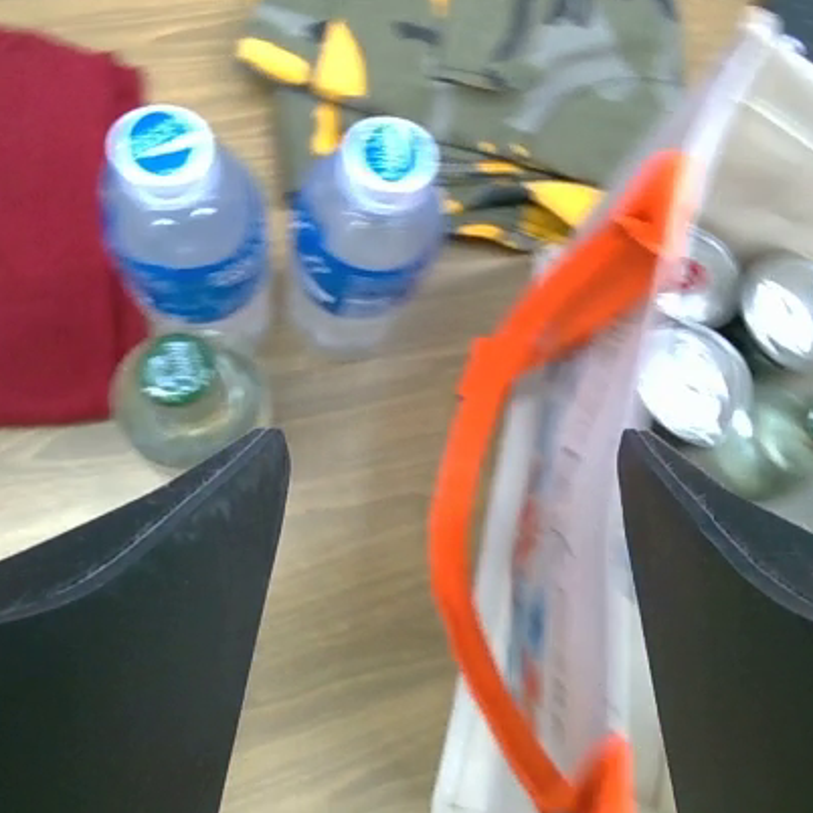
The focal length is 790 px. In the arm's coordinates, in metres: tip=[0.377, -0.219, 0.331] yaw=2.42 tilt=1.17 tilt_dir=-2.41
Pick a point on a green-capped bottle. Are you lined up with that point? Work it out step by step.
Green-capped bottle: pixel (189, 397)
Going straight down, the gripper lands at: (323, 532)
Error right in the image ≈ -0.062 m
Error up in the image ≈ 0.039 m
Image right, in the arm's axes = (cos(yaw), sin(yaw)) = (cos(2.42), sin(2.42)) = (-0.751, 0.661)
Image up, in the arm's axes = (-sin(yaw), cos(yaw)) = (-0.661, -0.751)
Move = error right · image right + error up · image up = -0.062 · (-0.751, 0.661) + 0.039 · (-0.661, -0.751) = (0.021, -0.070) m
New position = tip + move = (0.377, -0.219) + (0.021, -0.070) = (0.398, -0.289) m
Length of the move = √(0.021² + (-0.070)²) = 0.073 m
Lined up (within 0.02 m)? 0.073 ≥ 0.02, so no
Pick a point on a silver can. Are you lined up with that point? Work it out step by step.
Silver can: pixel (696, 383)
Going straight down, the gripper lands at: (323, 532)
Error right in the image ≈ 0.153 m
Error up in the image ≈ 0.060 m
Image right, in the arm's axes = (cos(yaw), sin(yaw)) = (cos(2.42), sin(2.42)) = (-0.751, 0.661)
Image up, in the arm's axes = (-sin(yaw), cos(yaw)) = (-0.661, -0.751)
Move = error right · image right + error up · image up = 0.153 · (-0.751, 0.661) + 0.060 · (-0.661, -0.751) = (-0.155, 0.056) m
New position = tip + move = (0.377, -0.219) + (-0.155, 0.056) = (0.222, -0.163) m
Length of the move = √((-0.155)² + 0.056²) = 0.165 m
Lined up (within 0.02 m)? 0.165 ≥ 0.02, so no
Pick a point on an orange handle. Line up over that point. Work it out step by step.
Orange handle: pixel (603, 278)
Going straight down, the gripper lands at: (323, 532)
Error right in the image ≈ 0.079 m
Error up in the image ≈ 0.079 m
Image right, in the arm's axes = (cos(yaw), sin(yaw)) = (cos(2.42), sin(2.42)) = (-0.751, 0.661)
Image up, in the arm's axes = (-sin(yaw), cos(yaw)) = (-0.661, -0.751)
Move = error right · image right + error up · image up = 0.079 · (-0.751, 0.661) + 0.079 · (-0.661, -0.751) = (-0.112, -0.007) m
New position = tip + move = (0.377, -0.219) + (-0.112, -0.007) = (0.265, -0.226) m
Length of the move = √((-0.112)² + (-0.007)²) = 0.112 m
Lined up before the move (within 0.02 m)? 0.112 ≥ 0.02, so no
